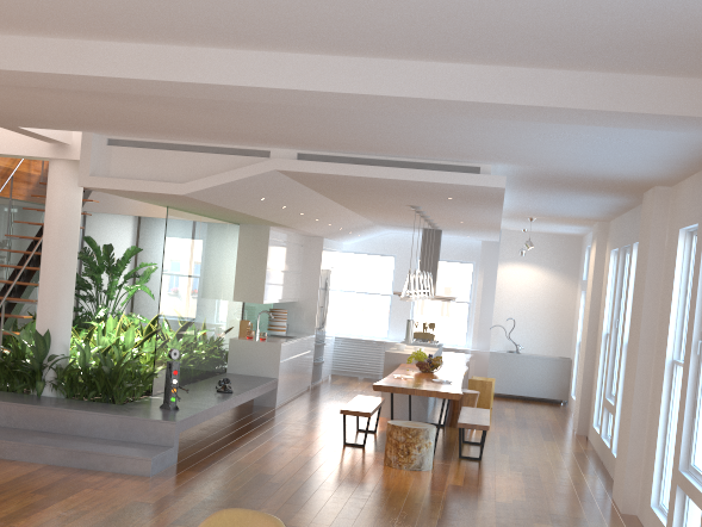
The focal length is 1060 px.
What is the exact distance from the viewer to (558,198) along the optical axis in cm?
1066

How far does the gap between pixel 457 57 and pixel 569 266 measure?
41.9 ft

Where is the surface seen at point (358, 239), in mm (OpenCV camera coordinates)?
(117, -400, 17557)

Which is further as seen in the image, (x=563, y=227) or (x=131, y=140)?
(x=563, y=227)

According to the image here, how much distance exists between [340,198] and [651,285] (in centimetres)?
351

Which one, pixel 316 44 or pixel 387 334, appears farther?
pixel 387 334

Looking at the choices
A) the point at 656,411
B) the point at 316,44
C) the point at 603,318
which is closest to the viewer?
the point at 316,44

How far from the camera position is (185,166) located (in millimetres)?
8594

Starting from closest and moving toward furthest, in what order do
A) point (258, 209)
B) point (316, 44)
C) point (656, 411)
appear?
point (316, 44) < point (656, 411) < point (258, 209)

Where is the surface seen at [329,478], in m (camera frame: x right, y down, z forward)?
(-0.18, 1.84, 8.98)

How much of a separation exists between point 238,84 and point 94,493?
3.76 metres

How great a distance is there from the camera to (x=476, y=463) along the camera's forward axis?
10481 mm

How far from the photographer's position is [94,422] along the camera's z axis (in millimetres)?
9038

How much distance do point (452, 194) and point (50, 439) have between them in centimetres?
400

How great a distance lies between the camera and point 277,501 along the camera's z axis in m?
7.91

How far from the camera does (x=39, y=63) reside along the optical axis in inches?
210

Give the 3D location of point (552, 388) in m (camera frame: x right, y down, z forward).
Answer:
(3.21, 1.99, 16.83)

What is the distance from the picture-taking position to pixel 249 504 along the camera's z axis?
771 cm

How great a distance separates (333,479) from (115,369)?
2.33m

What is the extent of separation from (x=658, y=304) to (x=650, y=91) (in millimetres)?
4077

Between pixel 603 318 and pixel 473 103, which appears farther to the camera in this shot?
pixel 603 318

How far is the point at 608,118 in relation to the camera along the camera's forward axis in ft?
16.9

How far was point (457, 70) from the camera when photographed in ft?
16.6
